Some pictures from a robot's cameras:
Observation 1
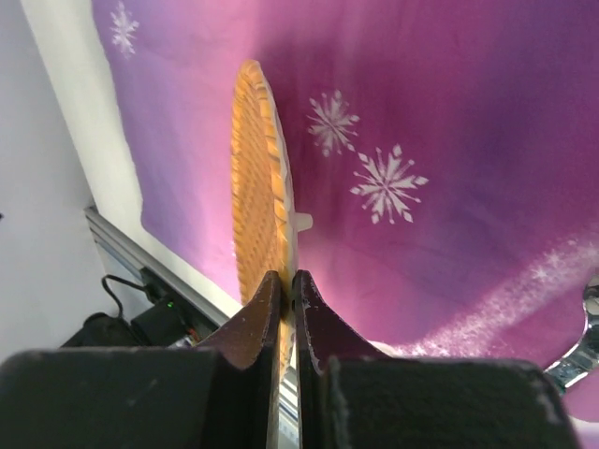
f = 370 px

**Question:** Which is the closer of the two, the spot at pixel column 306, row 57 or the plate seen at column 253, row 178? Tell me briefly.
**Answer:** The spot at pixel column 306, row 57, it seems.

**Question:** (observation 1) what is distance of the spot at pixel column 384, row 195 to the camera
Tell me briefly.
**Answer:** Around 19.6 centimetres.

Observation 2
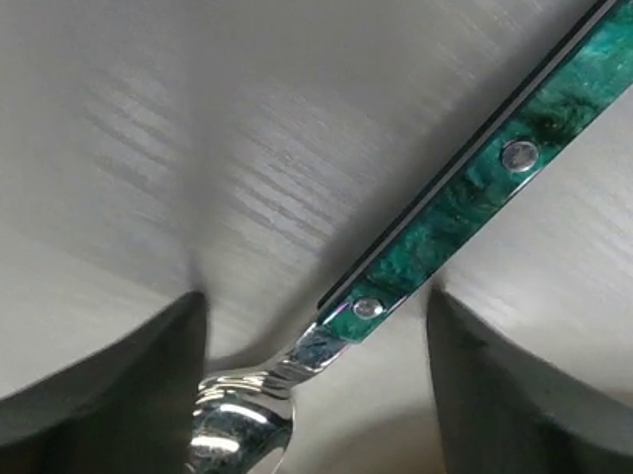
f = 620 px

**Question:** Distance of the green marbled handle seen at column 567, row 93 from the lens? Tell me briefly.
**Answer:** Approximately 9.8 centimetres.

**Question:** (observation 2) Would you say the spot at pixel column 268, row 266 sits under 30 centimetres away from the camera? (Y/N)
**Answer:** Y

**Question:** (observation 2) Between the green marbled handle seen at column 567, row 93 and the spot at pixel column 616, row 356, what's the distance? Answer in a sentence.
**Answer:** I'd say 9.1 centimetres.

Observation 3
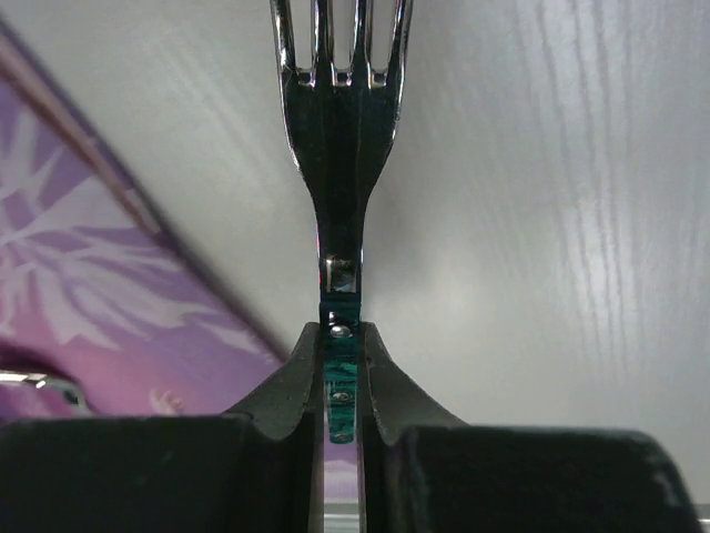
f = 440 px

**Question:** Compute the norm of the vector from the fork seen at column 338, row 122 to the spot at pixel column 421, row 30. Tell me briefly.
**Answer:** Somewhere around 2.6 centimetres.

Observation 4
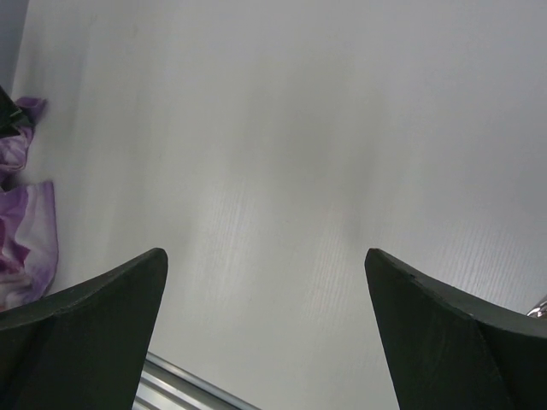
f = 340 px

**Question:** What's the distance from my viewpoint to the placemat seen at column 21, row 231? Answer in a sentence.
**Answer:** I'd estimate 55.9 centimetres.

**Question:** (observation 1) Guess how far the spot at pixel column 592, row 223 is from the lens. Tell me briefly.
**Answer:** Somewhere near 14.2 centimetres.

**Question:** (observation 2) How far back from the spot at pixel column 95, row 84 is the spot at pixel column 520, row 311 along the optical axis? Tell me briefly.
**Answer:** Roughly 4.0 centimetres.

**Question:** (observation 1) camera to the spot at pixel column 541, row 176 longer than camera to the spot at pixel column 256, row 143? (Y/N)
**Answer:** N

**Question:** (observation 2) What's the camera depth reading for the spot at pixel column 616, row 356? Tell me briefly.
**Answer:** About 16.0 centimetres.

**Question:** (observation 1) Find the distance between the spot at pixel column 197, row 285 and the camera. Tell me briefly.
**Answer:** 46.5 centimetres.

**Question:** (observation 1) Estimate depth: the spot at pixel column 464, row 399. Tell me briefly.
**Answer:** 3.2 centimetres from the camera.

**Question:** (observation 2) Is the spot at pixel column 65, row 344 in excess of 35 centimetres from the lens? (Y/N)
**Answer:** N

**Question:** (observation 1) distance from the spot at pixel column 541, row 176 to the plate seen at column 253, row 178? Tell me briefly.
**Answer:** Close to 16.0 centimetres.

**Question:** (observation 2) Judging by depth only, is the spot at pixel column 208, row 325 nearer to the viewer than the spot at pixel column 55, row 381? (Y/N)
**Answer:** N

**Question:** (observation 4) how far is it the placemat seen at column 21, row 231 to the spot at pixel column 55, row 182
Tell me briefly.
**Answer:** 11.0 centimetres or so.

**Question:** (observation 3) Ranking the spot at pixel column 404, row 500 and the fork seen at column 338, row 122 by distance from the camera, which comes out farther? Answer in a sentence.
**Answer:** The fork seen at column 338, row 122 is the farther one.

